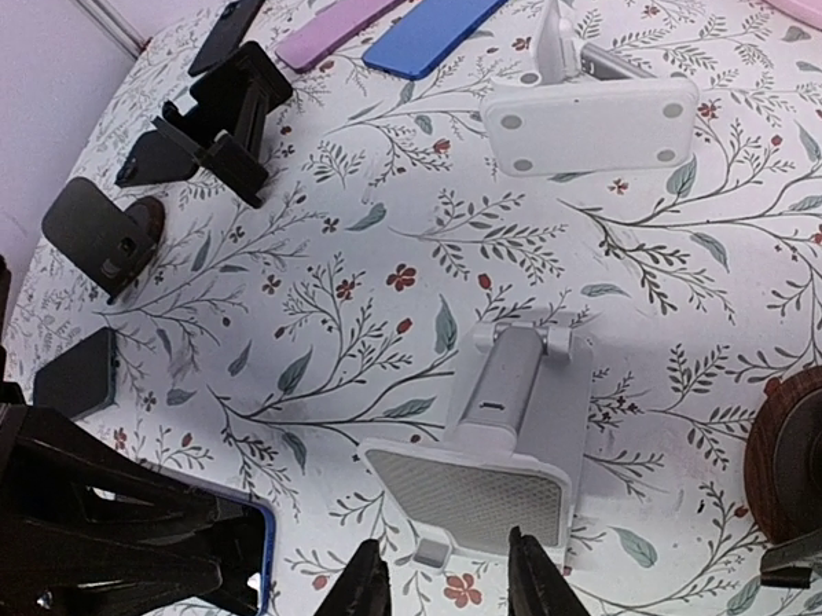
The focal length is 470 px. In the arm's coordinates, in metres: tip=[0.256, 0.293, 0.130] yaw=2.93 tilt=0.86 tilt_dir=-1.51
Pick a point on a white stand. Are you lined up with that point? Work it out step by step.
White stand: pixel (591, 121)
Going straight down, the gripper lands at: (503, 532)
Offset right in the image ≈ 0.056 m
Offset up in the image ≈ 0.178 m
Image right, in the arm's axes = (cos(yaw), sin(yaw)) = (cos(2.93), sin(2.93)) = (-0.978, 0.210)
Image up, in the arm's axes = (-sin(yaw), cos(yaw)) = (-0.210, -0.978)
Move = offset right × image right + offset up × image up = 0.056 × (-0.978, 0.210) + 0.178 × (-0.210, -0.978) = (-0.092, -0.162) m
New position = tip + move = (0.256, 0.293) + (-0.092, -0.162) = (0.164, 0.131) m
Distance to move = √((-0.092)² + (-0.162)²) = 0.186 m
Lined up (within 0.02 m)? 0.186 ≥ 0.02, so no
